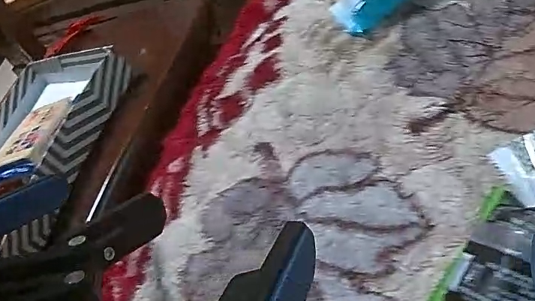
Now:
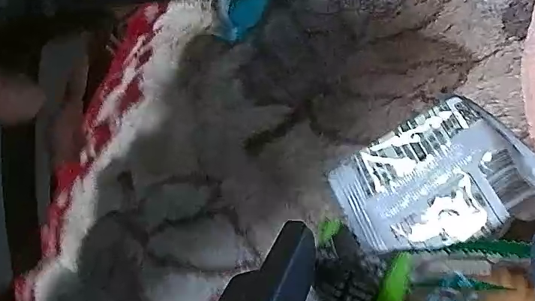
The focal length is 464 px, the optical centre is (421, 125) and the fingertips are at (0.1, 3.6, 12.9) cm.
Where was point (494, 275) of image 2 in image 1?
out of view
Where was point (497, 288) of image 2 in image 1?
out of view
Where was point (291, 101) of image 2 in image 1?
[444, 95]
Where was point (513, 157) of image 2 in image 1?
out of view
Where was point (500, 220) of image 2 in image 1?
out of view
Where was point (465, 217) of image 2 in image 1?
out of view
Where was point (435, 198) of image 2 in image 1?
out of view
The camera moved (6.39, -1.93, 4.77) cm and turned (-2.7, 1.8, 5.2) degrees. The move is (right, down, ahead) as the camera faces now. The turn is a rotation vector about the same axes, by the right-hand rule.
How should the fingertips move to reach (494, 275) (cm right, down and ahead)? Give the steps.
Same point in image 1: out of view, so can't triangulate
Depth ≈ 13.3 cm
Right of the camera ≈ 2.2 cm
Down from the camera ≈ 4.5 cm
From the fingertips = (right, down, depth) - fingertips = (2.2, 4.5, 13.3) - (0.1, 3.6, 12.9) = (2.1, 0.9, 0.4) cm
Would the fingertips close on that exact spot? maybe
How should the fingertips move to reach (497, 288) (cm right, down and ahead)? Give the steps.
Same point in image 1: out of view, so can't triangulate
Depth ≈ 13.1 cm
Right of the camera ≈ 2.3 cm
Down from the camera ≈ 4.9 cm
From the fingertips = (right, down, depth) - fingertips = (2.3, 4.9, 13.1) - (0.1, 3.6, 12.9) = (2.2, 1.3, 0.2) cm
Would the fingertips close on that exact spot? maybe
